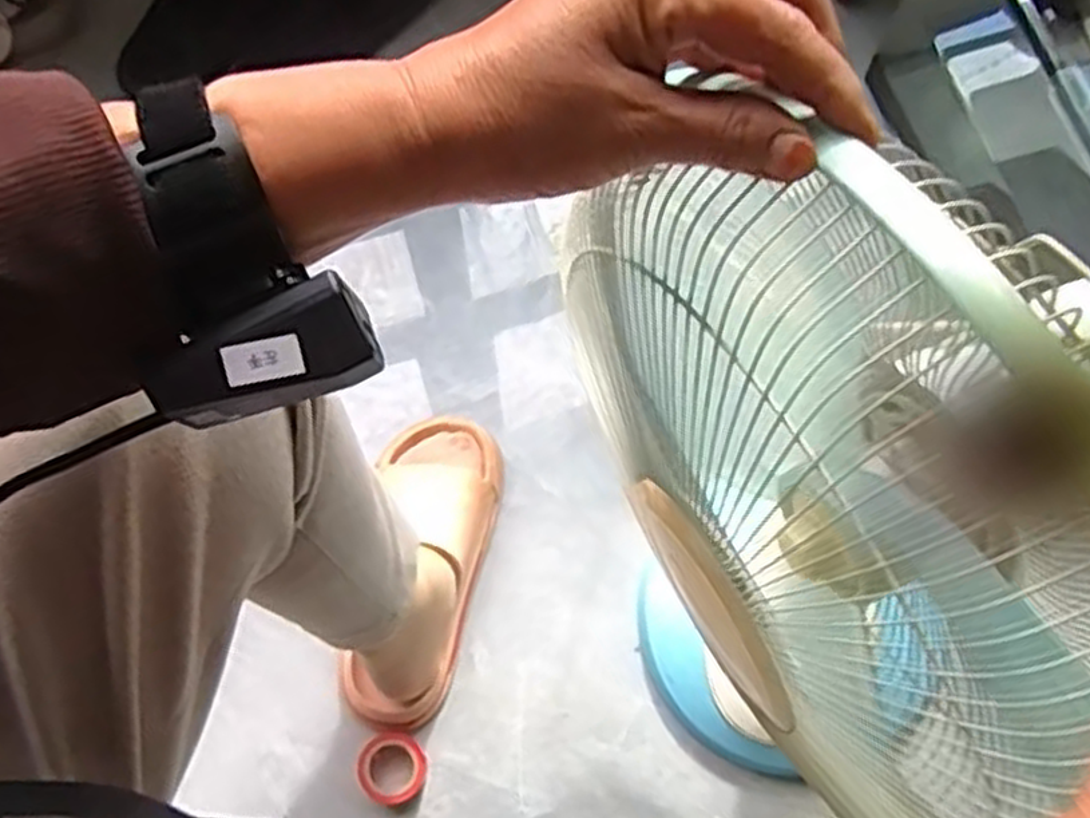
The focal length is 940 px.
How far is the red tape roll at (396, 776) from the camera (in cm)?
77.0
